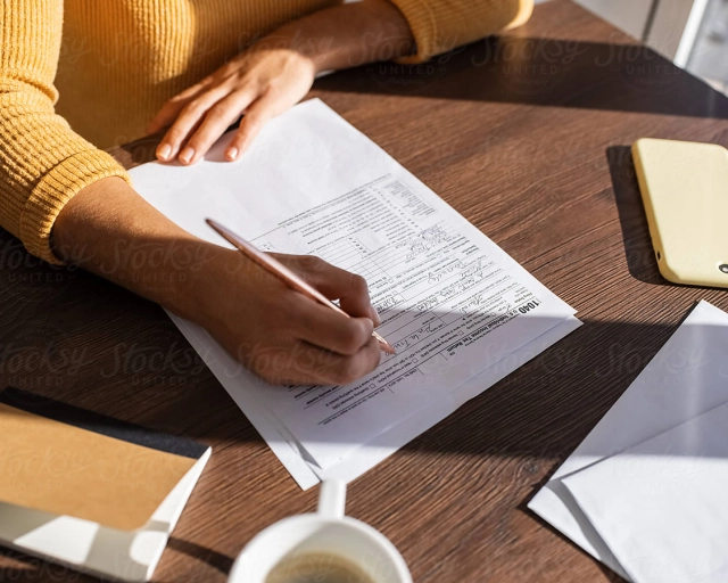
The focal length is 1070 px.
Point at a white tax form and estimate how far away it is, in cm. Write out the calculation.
Pixel: (398, 267)
Edges: (221, 140), (470, 396)
Size in the image = √((470 - 221)² + (396 - 140)²) = 357 px
Actual size ≈ 24.0 cm
Depth = focal length × actual size / size in the image = 1070 × 24.0 / 357 = 71.9 cm
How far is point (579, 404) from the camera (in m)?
0.65
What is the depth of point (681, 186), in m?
0.79
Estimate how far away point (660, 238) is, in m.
0.74
